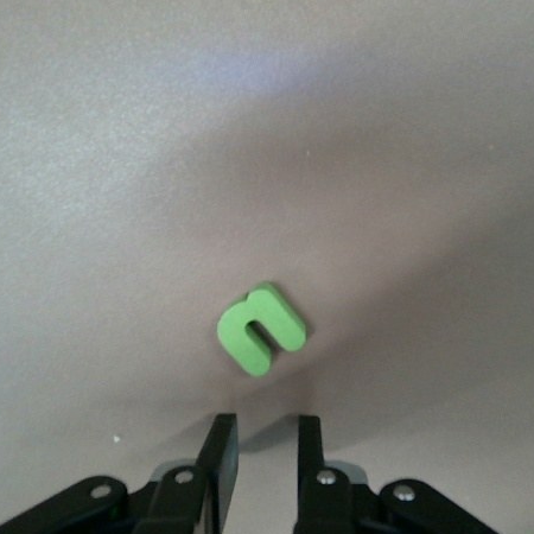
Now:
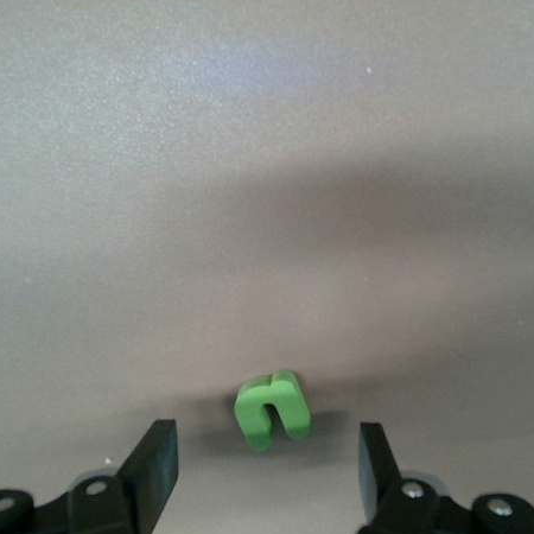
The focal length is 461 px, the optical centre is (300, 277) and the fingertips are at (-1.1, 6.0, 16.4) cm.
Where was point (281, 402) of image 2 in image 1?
[266, 317]
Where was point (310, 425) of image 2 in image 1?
[308, 335]
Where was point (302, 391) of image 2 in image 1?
[286, 300]
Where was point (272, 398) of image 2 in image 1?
[254, 313]
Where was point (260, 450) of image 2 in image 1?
[259, 374]
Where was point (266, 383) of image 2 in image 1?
[243, 299]
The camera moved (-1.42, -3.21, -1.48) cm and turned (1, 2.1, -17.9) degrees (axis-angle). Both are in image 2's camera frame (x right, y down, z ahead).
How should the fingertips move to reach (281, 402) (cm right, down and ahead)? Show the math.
Same point in image 1: (266, 317)
Lens distortion: small
Corrected for the turn = (266, 317) rotated by (-1, -2.1, 17.9) degrees = (237, 310)
Shift in y = 310 - 402 = -92 px
Pixels from centre = 310 - 277 = 33 px
Depth = (focal length · move down - pixels from centre · move ahead) / shift = (461 · (-3.21) - 33 · (-1.48)) / (-92) = (-1479.81 - (-48.84)) / (-92) = -1430.97 / (-92) = 15.6 cm
Right of the camera = (x - centre x) · depth / focal length = (281 - 300) · 15.6 / 461 = -0.6 cm
Down from the camera = (y - centre y) · depth / focal length = (402 - 277) · 15.6 / 461 = 4.2 cm
From the fingertips = (right, down, depth) - fingertips = (-0.6, 4.2, 15.6) - (-1.1, 6.0, 16.4) = (0.5, -1.8, -0.8) cm
Between the fingers? no
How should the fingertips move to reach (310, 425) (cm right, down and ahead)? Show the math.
Same point in image 1: (308, 335)
Lens distortion: small
Corrected for the turn = (308, 335) rotated by (-1, -2.1, 17.9) degrees = (272, 340)
Shift in y = 340 - 425 = -85 px
Pixels from centre = 340 - 277 = 63 px
Depth = (focal length · move down - pixels from centre · move ahead) / shift = (461 · (-3.21) - 63 · (-1.48)) / (-85) = (-1479.81 - (-93.24)) / (-85) = -1386.57 / (-85) = 16.3 cm
Right of the camera = (x - centre x) · depth / focal length = (310 - 300) · 16.3 / 461 = 0.4 cm
Down from the camera = (y - centre y) · depth / focal length = (425 - 277) · 16.3 / 461 = 5.2 cm
From the fingertips = (right, down, depth) - fingertips = (0.4, 5.2, 16.3) - (-1.1, 6.0, 16.4) = (1.5, -0.8, -0.1) cm
Between the fingers? yes
